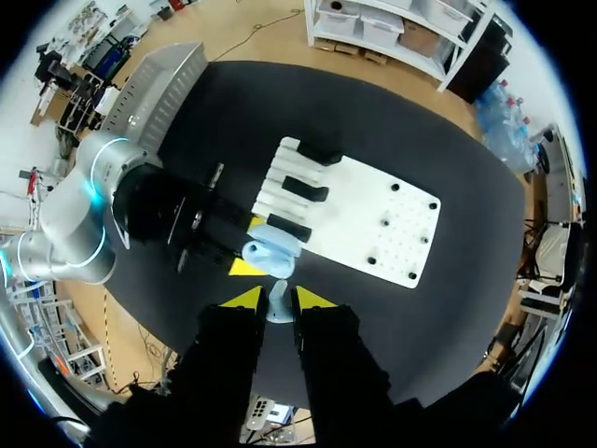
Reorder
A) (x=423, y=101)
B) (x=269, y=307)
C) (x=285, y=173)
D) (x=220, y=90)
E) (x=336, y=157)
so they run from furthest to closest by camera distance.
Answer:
1. (x=423, y=101)
2. (x=220, y=90)
3. (x=285, y=173)
4. (x=336, y=157)
5. (x=269, y=307)

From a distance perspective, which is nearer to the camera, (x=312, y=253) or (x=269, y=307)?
(x=269, y=307)

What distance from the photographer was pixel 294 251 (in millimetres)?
164

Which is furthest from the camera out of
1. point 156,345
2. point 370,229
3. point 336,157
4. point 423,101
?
point 156,345

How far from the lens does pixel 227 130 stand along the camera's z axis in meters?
0.332

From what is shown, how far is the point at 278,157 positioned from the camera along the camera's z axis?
0.306 meters

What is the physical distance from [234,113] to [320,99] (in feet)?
0.541

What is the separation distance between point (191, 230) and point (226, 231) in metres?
0.127

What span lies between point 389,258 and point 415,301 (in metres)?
0.100

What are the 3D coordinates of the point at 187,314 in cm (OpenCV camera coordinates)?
(-18.7, 18.3, 31.0)

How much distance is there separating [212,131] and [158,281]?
0.319 m

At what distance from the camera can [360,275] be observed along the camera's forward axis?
280 mm

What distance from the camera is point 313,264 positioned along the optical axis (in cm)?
29.2

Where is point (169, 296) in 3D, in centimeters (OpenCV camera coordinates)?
(-23.1, 15.5, 31.8)

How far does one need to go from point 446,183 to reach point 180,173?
50.1cm

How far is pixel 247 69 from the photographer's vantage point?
34.4 cm

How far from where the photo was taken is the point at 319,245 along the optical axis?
0.944ft

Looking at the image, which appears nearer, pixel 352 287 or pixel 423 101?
pixel 352 287

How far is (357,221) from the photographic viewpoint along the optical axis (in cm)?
28.2

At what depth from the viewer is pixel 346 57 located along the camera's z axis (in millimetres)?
1115

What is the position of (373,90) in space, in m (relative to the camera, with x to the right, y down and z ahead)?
(0.173, -0.254, 0.304)

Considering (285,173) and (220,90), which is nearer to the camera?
(285,173)

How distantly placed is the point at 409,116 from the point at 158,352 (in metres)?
2.041
